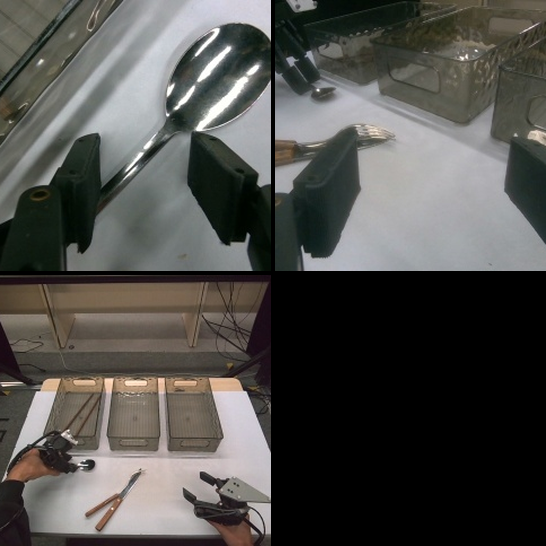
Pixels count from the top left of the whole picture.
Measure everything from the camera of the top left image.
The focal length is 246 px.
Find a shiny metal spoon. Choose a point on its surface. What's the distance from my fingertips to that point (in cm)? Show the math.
Where the fingertips would meet: at (146, 151), depth ≈ 11.4 cm
Shiny metal spoon: at (218, 79), depth ≈ 10.5 cm
Forward = object depth − fingertip depth = 10.5 − 11.4 = -0.9 cm
Right of the fingertips ≈ 3.0 cm
Down from the fingertips ≈ -3.2 cm
Straight-line distance = √(forward² + right² + down²) = √((-0.9)² + 3.0² + (-3.2)²) = 4.5 cm
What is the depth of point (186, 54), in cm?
10.6
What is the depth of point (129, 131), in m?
0.111
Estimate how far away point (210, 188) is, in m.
0.079
